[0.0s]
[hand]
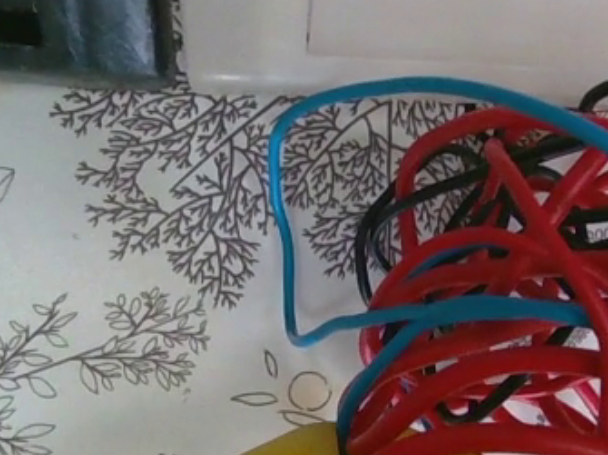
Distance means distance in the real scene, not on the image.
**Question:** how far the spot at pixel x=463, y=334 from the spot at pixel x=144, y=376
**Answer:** About 6.3 centimetres

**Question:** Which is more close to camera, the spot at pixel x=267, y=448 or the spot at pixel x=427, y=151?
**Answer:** The spot at pixel x=267, y=448

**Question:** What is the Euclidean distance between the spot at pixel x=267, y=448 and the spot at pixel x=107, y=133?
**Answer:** About 6.3 centimetres

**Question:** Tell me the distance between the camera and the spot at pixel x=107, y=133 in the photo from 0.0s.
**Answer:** About 12.3 centimetres

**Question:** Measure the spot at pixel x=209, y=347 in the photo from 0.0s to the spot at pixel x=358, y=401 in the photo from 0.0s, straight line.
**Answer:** About 4.4 centimetres

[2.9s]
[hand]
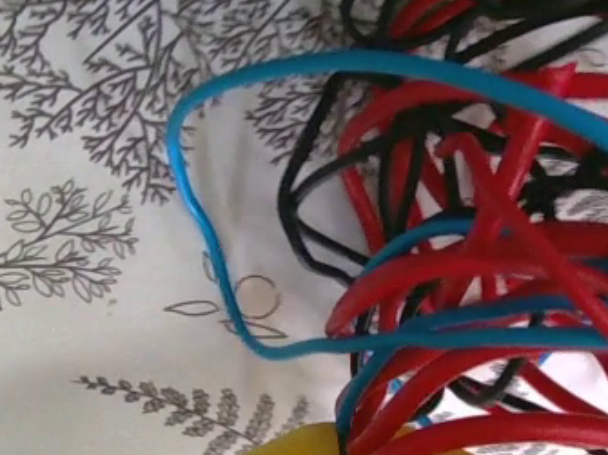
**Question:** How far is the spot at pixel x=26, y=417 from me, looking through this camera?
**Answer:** About 10.6 centimetres

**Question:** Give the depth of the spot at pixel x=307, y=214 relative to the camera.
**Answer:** About 11.2 centimetres

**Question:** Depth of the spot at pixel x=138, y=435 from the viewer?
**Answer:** About 11.0 centimetres

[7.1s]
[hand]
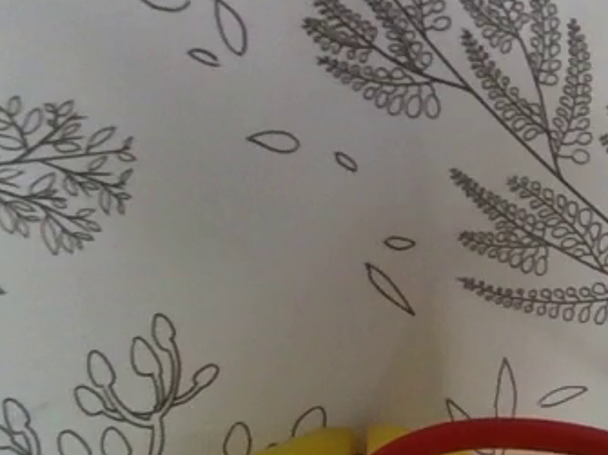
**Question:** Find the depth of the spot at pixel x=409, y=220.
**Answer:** About 8.9 centimetres

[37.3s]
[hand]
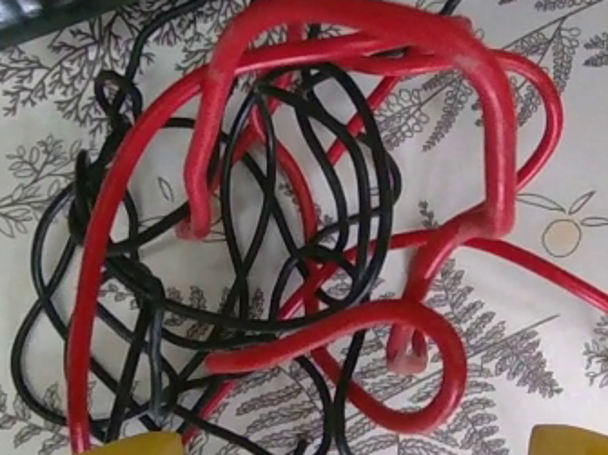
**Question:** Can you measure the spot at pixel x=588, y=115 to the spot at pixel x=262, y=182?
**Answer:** About 7.0 centimetres

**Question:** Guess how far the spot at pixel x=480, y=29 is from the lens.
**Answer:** About 14.2 centimetres

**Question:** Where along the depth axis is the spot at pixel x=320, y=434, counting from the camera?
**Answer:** About 14.3 centimetres

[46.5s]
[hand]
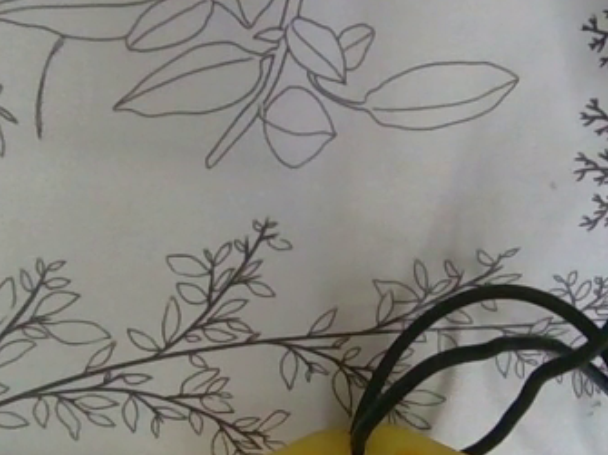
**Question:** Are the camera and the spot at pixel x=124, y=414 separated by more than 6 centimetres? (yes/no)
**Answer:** Yes

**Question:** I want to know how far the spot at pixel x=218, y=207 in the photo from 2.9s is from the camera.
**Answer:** About 10.8 centimetres

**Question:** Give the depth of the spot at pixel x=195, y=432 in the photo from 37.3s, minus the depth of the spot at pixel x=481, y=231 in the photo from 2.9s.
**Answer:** 6.7 centimetres

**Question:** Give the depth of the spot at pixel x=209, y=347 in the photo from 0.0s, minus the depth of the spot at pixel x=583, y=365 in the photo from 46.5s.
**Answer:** 2.7 centimetres

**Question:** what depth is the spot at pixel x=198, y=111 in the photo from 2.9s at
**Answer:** About 10.6 centimetres

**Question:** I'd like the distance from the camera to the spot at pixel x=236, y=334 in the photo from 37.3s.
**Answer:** About 13.3 centimetres

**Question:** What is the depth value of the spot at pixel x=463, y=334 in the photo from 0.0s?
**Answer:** About 8.4 centimetres

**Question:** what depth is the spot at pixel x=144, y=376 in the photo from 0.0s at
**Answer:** About 12.5 centimetres

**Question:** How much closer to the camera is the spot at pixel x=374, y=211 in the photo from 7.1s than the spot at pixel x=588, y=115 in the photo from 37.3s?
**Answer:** 5.6 centimetres

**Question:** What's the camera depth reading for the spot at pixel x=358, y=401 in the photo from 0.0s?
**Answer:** About 8.8 centimetres

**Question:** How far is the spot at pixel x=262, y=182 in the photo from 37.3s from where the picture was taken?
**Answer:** About 13.8 centimetres

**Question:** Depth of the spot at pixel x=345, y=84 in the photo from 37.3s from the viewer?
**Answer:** About 12.9 centimetres

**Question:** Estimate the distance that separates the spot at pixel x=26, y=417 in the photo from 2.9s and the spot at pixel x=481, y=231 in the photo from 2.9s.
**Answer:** About 7.2 centimetres

